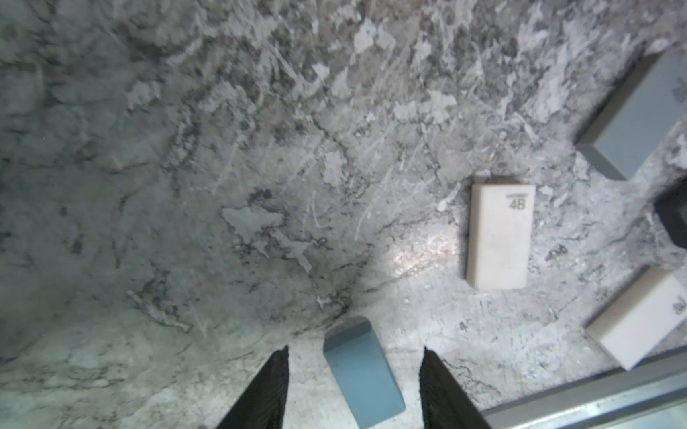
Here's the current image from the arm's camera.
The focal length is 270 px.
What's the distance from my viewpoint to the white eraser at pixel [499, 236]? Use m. The depth is 0.115 m.
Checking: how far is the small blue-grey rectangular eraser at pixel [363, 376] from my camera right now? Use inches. It's roughly 4.9 in from the lens.
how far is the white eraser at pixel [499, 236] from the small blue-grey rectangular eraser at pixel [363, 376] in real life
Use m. They're about 0.085 m apart.
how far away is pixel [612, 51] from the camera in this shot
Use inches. 4.4 in, roughly.
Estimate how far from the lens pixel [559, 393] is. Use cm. 14.1 cm, roughly.
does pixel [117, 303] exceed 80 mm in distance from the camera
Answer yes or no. yes
